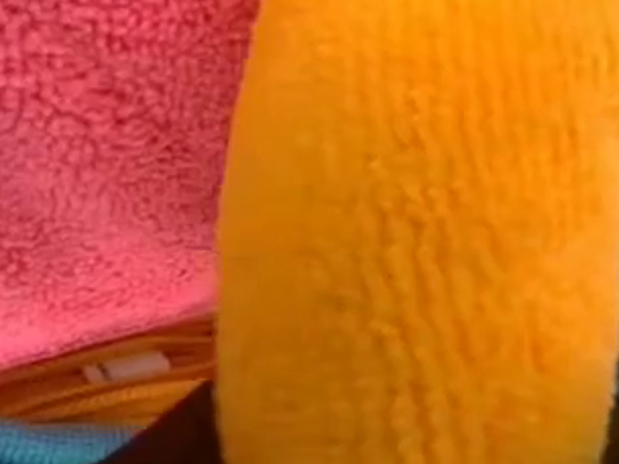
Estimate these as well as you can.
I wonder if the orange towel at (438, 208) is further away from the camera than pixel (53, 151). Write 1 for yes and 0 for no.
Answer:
0
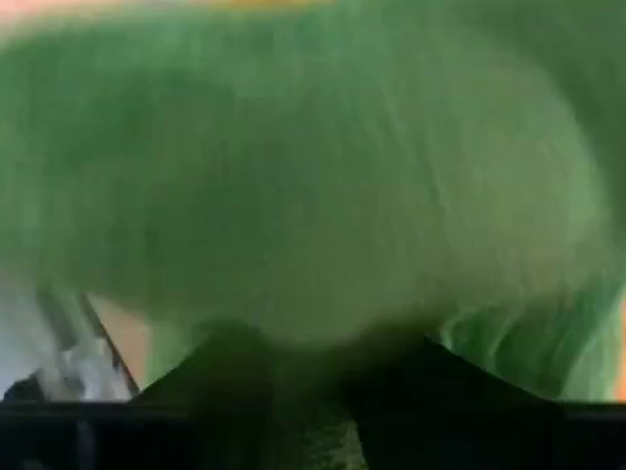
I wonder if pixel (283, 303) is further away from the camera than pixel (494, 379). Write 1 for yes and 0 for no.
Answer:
1
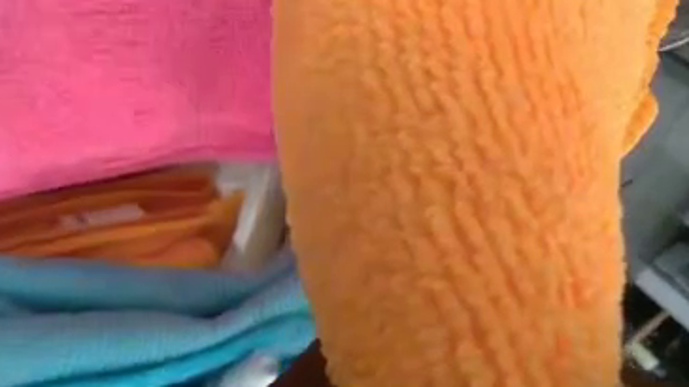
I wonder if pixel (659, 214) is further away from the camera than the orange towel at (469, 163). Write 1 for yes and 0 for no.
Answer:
1
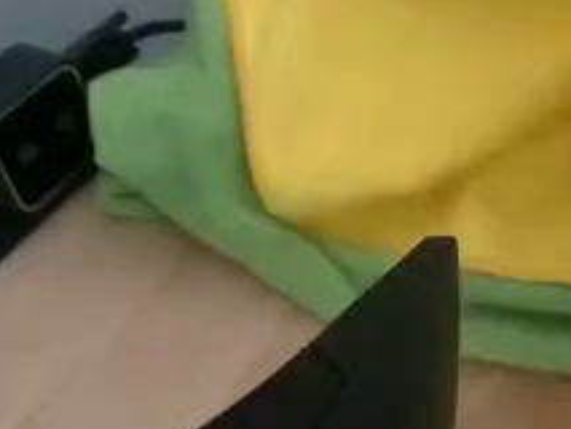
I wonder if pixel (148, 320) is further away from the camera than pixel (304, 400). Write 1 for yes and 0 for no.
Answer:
1
